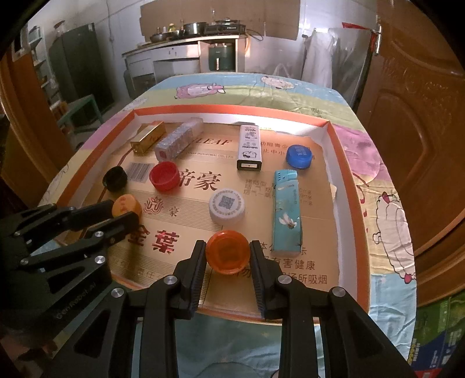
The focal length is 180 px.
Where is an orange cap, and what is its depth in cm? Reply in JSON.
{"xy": [227, 251], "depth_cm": 11.8}
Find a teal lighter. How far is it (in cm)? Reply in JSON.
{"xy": [286, 211], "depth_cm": 14.0}
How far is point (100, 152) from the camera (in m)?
0.191
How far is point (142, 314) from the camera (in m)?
0.063
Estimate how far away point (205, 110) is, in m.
0.225
